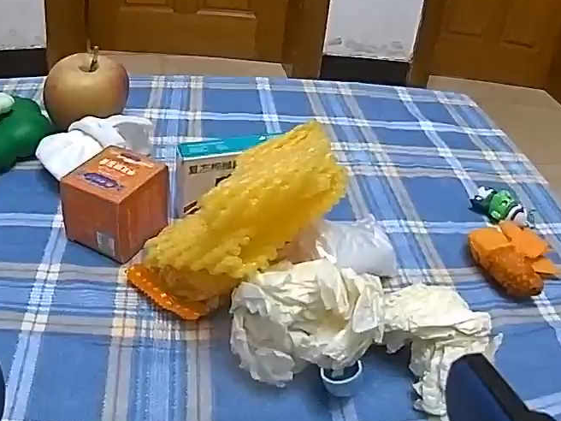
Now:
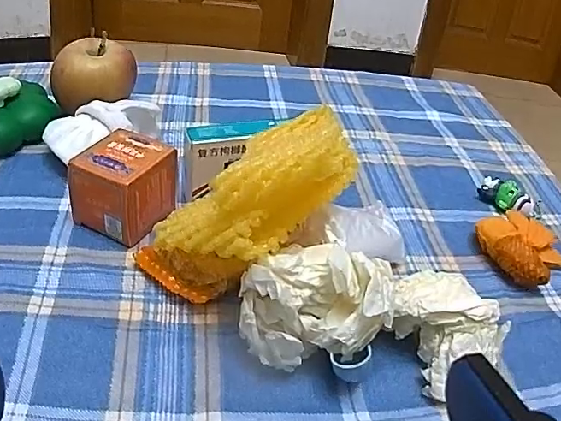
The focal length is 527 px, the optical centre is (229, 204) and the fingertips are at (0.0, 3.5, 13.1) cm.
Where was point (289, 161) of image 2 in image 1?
[276, 179]
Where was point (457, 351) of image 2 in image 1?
[449, 363]
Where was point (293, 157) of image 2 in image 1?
[280, 175]
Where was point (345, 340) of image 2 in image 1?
[335, 356]
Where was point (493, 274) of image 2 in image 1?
[485, 285]
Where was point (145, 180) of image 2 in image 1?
[137, 198]
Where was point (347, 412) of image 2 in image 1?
out of view
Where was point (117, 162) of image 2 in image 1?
[109, 179]
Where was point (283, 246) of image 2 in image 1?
[272, 263]
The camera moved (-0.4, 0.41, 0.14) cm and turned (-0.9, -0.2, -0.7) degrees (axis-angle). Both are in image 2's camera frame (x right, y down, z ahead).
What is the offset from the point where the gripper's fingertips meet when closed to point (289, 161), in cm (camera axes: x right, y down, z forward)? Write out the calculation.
Match in image 1: (276, 179)
Lens distortion: too large to triangulate
Depth by eye ≈ 21.7 cm
Right of the camera = (x - centre x) * depth / focal length = (289 - 229) * 21.7 / 527 = 2.5 cm
Down from the camera = (y - centre y) * depth / focal length = (161 - 204) * 21.7 / 527 = -1.8 cm
Offset = (right, down, depth) - fingertips = (2.5, -1.8, 21.7) - (0.0, 3.5, 13.1) = (2.5, -5.3, 8.6) cm
Would closing now pinch that exact spot? no
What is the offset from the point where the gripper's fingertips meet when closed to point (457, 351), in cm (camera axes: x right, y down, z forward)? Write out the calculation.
Match in image 1: (449, 363)
Lens distortion: too large to triangulate
Depth by eye ≈ 21.8 cm
Right of the camera ≈ 10.4 cm
Down from the camera ≈ 6.7 cm
Offset = (right, down, depth) - fingertips = (10.4, 6.7, 21.8) - (0.0, 3.5, 13.1) = (10.4, 3.2, 8.7) cm
Would closing now pinch that exact spot? no
